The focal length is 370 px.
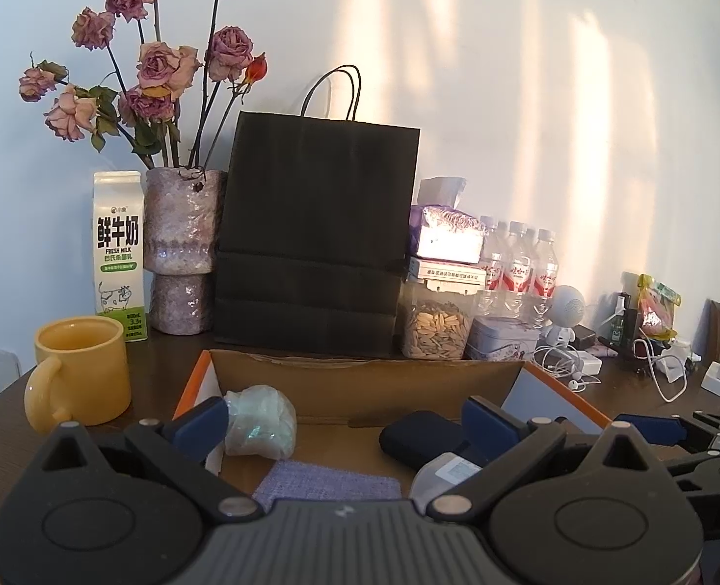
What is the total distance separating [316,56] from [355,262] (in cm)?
36.7

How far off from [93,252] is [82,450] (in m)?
0.428

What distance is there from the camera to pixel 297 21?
1.653 ft

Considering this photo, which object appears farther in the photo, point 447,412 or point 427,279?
point 427,279

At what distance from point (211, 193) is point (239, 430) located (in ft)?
1.128

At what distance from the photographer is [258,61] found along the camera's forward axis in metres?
0.329

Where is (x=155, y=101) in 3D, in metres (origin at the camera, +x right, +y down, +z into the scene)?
(-0.237, -0.229, 0.342)

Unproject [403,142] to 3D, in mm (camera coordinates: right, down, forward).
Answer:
(59, -202, 463)

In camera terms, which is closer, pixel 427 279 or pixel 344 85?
pixel 427 279

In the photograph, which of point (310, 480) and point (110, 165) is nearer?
point (310, 480)

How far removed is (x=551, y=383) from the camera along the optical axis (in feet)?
1.066

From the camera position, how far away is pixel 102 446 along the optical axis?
0.071 meters

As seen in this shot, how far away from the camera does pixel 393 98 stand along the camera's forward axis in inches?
22.04

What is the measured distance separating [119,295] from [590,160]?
88.1 cm

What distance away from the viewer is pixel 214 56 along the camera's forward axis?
0.350 meters

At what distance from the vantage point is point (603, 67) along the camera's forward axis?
581 millimetres

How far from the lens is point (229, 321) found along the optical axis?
19.53 inches
